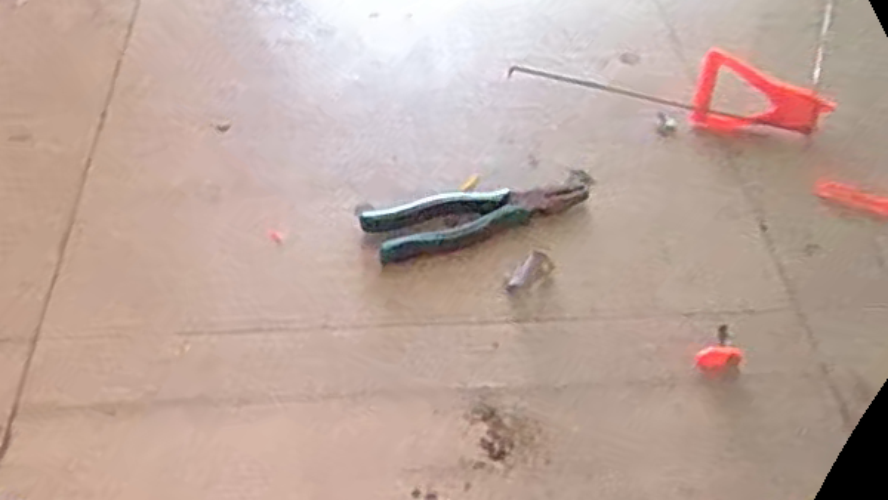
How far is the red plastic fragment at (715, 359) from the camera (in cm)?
66.4
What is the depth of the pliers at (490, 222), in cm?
76.3
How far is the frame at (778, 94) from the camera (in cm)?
86.3
